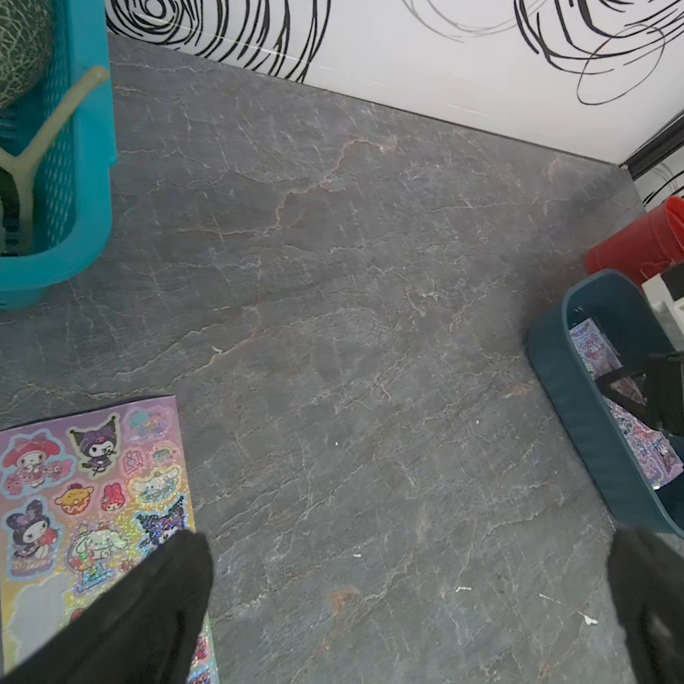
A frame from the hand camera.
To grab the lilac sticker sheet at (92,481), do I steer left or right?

left

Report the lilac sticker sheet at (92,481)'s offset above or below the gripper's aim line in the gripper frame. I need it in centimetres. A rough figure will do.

11 centimetres down

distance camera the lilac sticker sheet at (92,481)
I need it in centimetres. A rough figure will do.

24 centimetres

